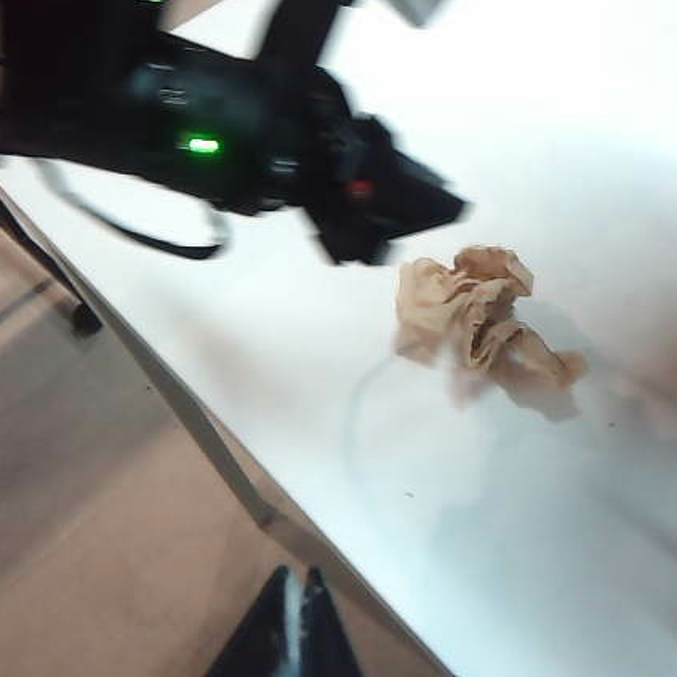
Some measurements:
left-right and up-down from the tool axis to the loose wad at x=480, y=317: right: 7 centimeters and down: 14 centimeters
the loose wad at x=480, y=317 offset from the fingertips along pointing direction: 28 centimeters
